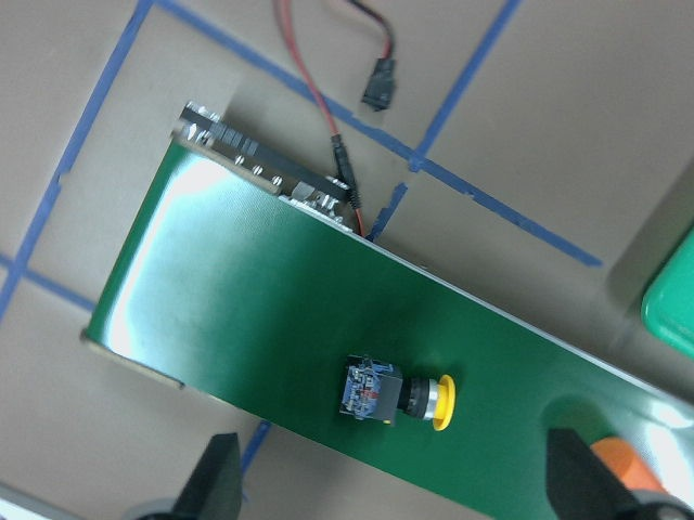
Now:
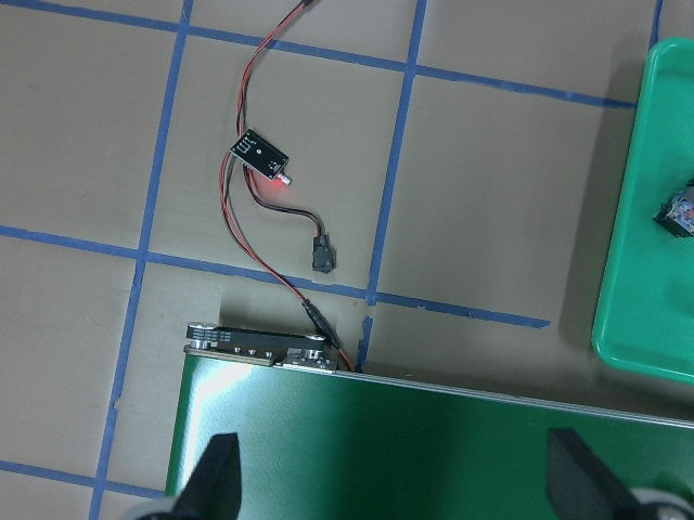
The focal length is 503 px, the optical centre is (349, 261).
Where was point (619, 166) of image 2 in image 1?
out of view
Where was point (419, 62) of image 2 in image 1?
out of view
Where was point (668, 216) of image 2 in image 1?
out of view
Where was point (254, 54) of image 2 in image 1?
out of view
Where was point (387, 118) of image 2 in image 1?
out of view
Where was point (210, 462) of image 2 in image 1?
on the gripper
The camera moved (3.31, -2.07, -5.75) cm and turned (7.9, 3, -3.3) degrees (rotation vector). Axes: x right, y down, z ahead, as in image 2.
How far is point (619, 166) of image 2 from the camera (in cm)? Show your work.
In image 1: out of view, so can't triangulate
Estimated depth ~ 52.4 cm
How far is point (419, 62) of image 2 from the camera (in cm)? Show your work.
In image 1: out of view, so can't triangulate
Estimated depth ~ 52.7 cm
